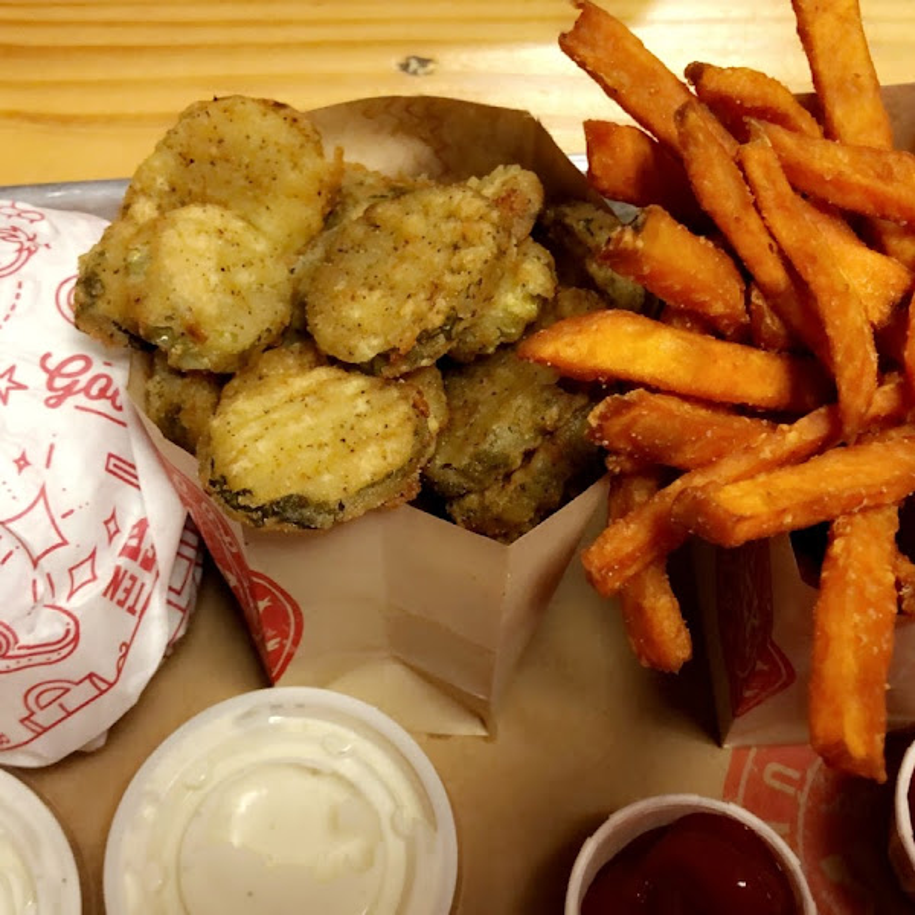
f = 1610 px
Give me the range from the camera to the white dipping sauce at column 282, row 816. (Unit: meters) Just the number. 0.358
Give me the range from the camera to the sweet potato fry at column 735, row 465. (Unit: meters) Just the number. 0.297
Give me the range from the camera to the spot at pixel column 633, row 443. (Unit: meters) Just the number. 0.306
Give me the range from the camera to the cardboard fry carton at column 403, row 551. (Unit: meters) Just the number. 0.338
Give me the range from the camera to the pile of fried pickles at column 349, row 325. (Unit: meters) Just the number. 0.315
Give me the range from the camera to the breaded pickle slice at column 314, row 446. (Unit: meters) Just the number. 0.313
